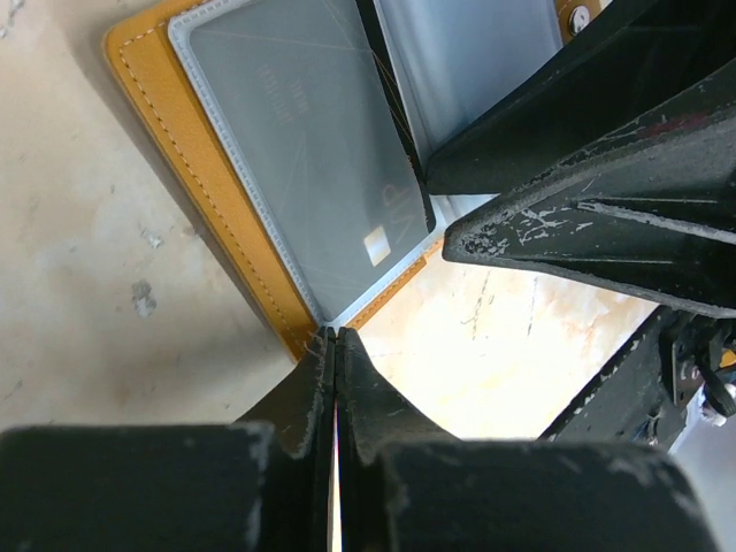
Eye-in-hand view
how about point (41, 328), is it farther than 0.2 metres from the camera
nope
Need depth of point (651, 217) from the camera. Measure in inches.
5.0 inches
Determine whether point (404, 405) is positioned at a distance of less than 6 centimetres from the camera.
nope
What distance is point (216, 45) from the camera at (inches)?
4.5 inches
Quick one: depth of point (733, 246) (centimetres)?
13.6 centimetres
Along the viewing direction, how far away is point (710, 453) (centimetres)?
44.2 centimetres
